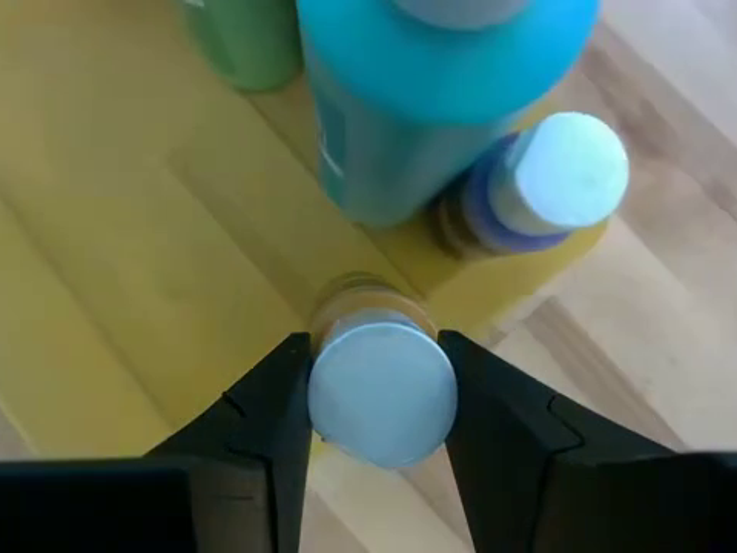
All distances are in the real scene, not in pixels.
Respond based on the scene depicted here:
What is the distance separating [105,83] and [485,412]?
212 mm

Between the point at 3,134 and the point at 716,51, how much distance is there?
31.3 cm

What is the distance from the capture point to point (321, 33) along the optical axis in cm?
7.8

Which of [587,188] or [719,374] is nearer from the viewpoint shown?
[587,188]

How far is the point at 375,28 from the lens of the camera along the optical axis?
0.075m

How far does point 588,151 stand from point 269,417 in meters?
0.093

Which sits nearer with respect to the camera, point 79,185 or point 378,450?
point 378,450

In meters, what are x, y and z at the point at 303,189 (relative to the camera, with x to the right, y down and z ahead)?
(-0.028, -0.037, 0.213)

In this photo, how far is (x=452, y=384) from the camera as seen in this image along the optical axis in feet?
0.302

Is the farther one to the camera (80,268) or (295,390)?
(80,268)

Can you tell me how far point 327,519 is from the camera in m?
0.212

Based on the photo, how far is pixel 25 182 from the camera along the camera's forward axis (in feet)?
0.676

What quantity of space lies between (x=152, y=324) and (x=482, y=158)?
0.501ft

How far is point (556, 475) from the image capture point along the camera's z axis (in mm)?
63

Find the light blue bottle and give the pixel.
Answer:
(439,77)

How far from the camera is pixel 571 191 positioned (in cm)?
11.6

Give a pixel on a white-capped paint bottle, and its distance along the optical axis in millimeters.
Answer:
(381,386), 88 millimeters

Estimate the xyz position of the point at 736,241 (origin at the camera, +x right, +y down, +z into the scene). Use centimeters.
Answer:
(15.8, -1.5, 22.4)

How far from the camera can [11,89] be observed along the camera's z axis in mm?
206
